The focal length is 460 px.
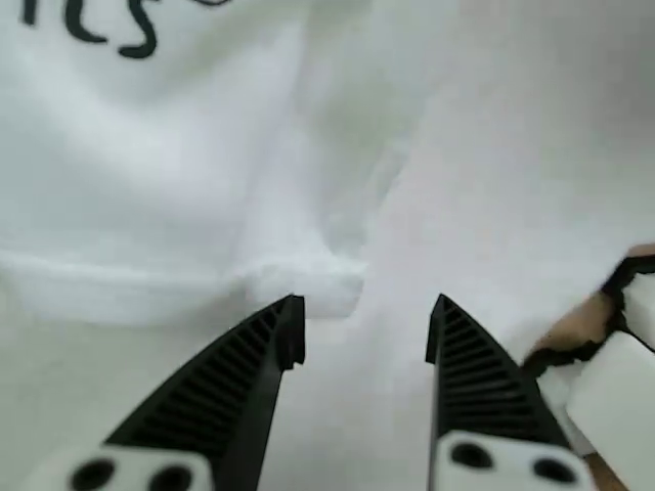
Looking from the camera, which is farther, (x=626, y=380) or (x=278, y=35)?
(x=626, y=380)

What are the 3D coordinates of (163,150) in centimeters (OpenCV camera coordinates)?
(-4.5, -2.6, 12.8)

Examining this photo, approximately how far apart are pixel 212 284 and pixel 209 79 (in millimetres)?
65

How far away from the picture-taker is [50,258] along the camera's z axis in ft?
0.444

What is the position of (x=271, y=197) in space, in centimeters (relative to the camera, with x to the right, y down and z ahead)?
(-1.7, -1.4, 14.2)

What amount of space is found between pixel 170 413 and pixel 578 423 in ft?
0.592

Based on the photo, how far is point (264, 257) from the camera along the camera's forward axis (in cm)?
15.3

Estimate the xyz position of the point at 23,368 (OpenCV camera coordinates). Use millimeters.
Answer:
(-100, 41, 152)

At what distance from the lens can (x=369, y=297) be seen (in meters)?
0.172

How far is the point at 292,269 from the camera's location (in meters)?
0.158

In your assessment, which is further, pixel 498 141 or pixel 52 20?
pixel 498 141

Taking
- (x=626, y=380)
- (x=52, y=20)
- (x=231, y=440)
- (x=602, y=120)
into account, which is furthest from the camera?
(x=626, y=380)

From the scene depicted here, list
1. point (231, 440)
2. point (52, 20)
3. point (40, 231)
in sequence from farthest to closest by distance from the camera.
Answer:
point (40, 231) > point (52, 20) > point (231, 440)

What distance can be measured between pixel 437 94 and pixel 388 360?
107mm

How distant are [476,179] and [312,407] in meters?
0.113

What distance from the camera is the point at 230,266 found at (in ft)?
0.496

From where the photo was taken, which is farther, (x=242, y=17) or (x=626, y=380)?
(x=626, y=380)

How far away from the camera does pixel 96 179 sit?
0.418 ft

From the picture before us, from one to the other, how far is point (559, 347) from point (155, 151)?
0.646 feet

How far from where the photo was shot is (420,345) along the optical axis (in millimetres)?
191

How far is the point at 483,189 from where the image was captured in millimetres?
160

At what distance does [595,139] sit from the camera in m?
0.161

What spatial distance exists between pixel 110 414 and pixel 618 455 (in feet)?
0.642
